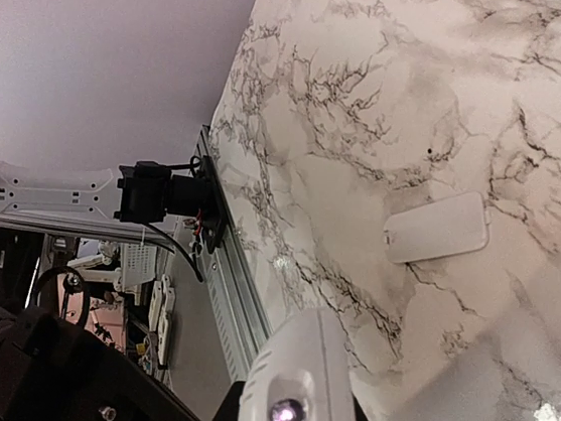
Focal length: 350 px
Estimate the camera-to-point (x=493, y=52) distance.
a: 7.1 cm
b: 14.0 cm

b

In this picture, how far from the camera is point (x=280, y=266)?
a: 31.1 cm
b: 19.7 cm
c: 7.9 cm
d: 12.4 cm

a

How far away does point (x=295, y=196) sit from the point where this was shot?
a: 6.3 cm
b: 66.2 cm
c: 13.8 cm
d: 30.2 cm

d

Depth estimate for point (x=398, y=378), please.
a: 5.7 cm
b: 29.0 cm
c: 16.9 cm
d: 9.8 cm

c

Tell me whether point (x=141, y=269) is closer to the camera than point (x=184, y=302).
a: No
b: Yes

a

